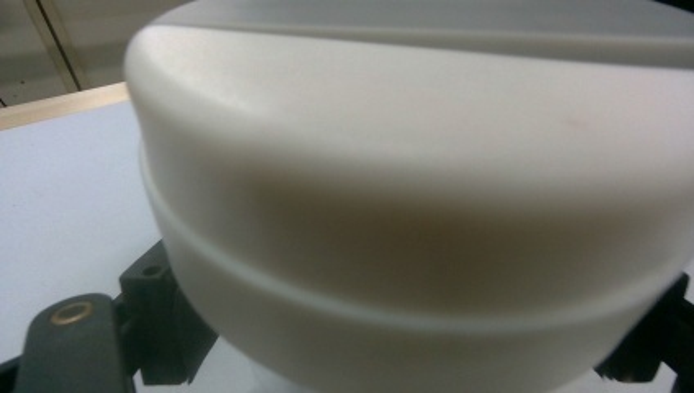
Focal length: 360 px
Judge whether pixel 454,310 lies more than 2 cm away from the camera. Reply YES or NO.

YES

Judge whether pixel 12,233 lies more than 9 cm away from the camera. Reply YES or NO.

YES

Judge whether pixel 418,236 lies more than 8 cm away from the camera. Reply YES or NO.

NO

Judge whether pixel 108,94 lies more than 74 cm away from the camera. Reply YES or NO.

NO

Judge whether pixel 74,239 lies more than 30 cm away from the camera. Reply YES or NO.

NO

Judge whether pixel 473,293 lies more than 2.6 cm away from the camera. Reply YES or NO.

YES

